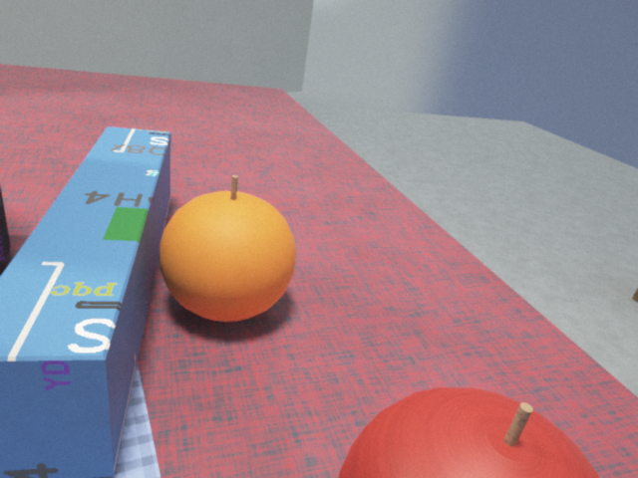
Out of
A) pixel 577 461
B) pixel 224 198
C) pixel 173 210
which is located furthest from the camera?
pixel 173 210

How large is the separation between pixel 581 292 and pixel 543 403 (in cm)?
219.6

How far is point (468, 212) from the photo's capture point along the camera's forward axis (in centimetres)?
276.4

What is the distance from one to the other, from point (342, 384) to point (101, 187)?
134 mm

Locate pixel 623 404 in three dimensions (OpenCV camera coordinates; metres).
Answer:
(0.132, 0.072, 0.207)

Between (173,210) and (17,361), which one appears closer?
(17,361)

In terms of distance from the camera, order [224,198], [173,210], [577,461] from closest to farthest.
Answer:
[577,461] < [224,198] < [173,210]

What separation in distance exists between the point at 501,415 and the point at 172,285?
0.14m

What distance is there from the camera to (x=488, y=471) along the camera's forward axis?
0.10 metres

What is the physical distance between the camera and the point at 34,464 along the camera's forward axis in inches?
5.30

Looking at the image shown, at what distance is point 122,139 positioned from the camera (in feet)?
0.88

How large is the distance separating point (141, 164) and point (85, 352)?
13.8 centimetres

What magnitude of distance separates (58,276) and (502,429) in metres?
0.13

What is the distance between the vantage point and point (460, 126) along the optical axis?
15.879 ft

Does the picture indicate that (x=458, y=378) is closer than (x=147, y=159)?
Yes

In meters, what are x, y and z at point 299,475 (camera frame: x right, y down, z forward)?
(-0.006, 0.076, 0.154)

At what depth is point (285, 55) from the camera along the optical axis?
15.928 feet

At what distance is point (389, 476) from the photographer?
0.10 metres

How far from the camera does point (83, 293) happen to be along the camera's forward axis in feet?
0.47

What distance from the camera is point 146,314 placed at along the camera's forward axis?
0.21 m

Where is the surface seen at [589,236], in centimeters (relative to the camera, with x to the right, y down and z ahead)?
(153.6, -1.4, 271.6)

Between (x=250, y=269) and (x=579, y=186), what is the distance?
12.932ft

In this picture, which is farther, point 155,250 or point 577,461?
point 155,250
